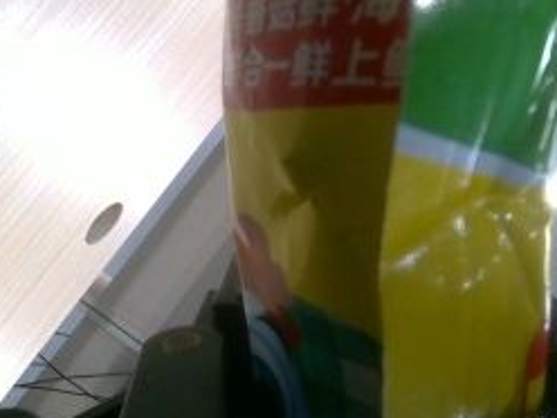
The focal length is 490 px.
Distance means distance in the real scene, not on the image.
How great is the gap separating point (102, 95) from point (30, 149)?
0.209 ft

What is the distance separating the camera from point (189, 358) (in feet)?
0.234

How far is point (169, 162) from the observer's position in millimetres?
565

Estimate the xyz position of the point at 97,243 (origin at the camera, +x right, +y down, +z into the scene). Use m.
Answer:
(-0.186, 0.037, 0.522)

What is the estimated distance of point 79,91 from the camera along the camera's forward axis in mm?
331

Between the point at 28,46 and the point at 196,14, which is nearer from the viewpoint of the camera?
the point at 28,46

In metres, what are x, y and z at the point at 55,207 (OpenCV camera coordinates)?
(-0.175, 0.000, 0.399)

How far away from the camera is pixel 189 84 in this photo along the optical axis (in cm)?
47.7

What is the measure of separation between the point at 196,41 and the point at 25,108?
179mm

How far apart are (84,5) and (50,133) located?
0.294 feet

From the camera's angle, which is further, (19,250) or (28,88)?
(19,250)

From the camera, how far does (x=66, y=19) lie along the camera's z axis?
0.281m

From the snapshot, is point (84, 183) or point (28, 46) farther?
point (84, 183)

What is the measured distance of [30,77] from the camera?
285mm

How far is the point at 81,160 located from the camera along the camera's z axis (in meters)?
0.390

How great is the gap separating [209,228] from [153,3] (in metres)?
1.845

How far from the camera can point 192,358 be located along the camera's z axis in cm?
7.1
